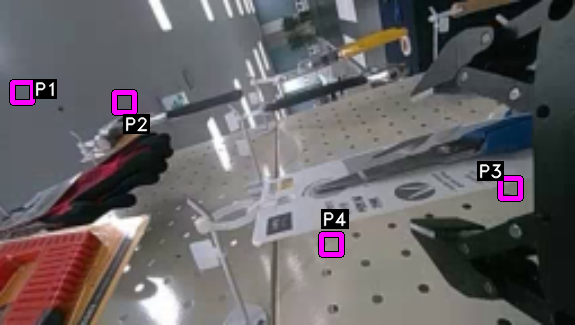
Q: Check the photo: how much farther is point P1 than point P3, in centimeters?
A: Around 118.4 cm, I think.
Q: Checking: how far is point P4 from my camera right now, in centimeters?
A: It's about 23.6 cm away.
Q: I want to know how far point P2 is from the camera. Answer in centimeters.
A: Estimated at 214.5 cm.
